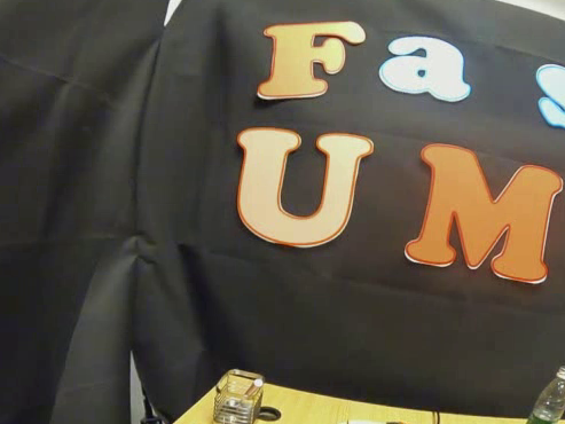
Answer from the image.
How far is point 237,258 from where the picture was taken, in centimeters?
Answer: 95.4 centimeters
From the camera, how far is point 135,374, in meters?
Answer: 0.959 meters
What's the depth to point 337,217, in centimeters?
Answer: 89.1 centimeters
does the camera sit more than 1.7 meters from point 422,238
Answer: no
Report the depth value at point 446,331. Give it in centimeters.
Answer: 77.8 centimeters
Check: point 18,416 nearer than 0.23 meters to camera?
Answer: no
